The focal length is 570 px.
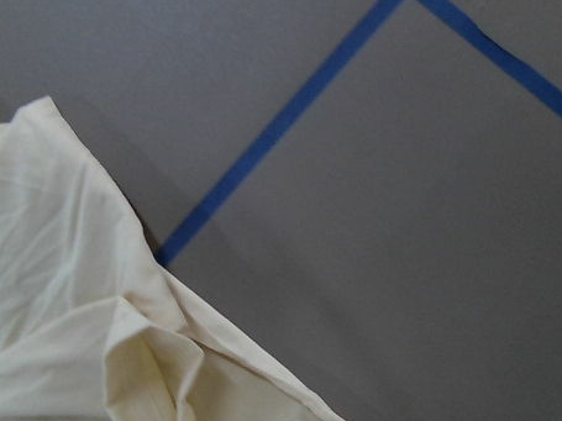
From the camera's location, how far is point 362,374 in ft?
0.955

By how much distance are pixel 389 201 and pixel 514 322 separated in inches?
3.33

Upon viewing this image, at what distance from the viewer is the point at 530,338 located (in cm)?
28.7

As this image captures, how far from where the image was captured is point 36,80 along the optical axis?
32.1 cm

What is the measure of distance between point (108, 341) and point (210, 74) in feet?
0.496

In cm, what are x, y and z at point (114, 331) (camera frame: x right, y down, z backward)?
(-8.2, 6.0, -27.4)

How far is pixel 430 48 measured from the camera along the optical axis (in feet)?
0.996

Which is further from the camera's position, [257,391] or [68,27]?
[68,27]

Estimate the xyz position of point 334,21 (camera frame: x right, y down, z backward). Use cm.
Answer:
(2.8, -9.9, -30.9)

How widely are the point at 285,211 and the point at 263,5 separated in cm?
11.2

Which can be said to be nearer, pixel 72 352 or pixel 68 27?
pixel 72 352

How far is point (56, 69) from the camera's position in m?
0.320

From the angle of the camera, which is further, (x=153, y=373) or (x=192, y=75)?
(x=192, y=75)

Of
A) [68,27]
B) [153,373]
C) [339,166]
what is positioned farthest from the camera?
[68,27]

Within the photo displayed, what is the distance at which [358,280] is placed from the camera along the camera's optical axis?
29.6 cm

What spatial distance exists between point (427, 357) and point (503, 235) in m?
0.071

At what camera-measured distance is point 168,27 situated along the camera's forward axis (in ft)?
1.039

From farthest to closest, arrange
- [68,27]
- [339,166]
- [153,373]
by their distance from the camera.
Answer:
[68,27]
[339,166]
[153,373]

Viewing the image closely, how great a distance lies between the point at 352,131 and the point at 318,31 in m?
0.057

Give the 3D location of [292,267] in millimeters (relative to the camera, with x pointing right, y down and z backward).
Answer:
(6, 30, -299)

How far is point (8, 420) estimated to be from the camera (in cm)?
29.2

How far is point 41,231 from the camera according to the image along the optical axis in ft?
0.990

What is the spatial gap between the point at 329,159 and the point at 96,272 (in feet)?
0.445
